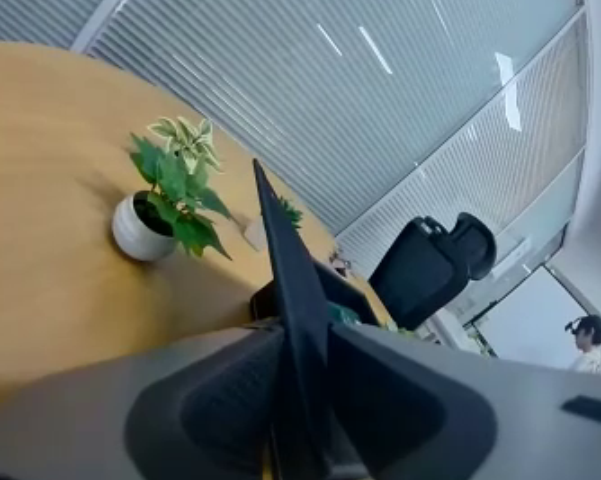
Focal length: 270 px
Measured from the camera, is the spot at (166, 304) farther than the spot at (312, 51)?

No.

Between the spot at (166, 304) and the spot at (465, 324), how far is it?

~2.77 metres

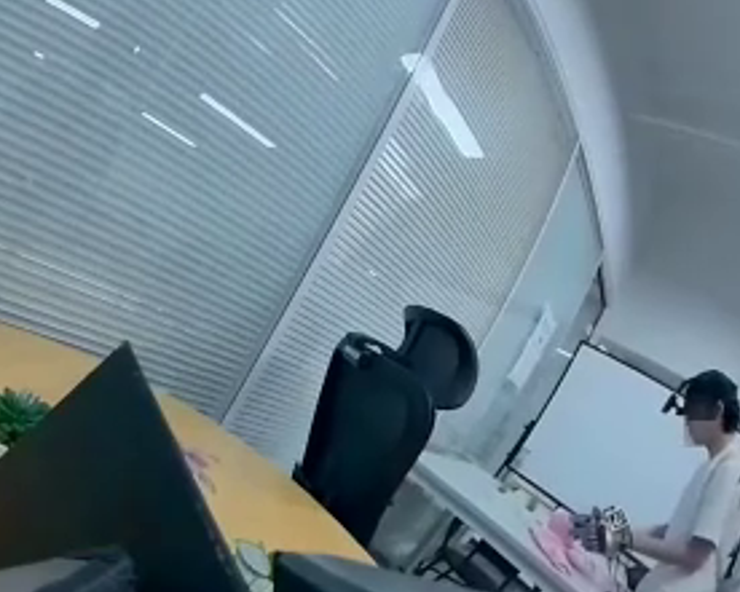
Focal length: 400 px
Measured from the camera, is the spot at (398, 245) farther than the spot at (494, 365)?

No.

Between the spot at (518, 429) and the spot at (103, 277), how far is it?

~2.52 metres

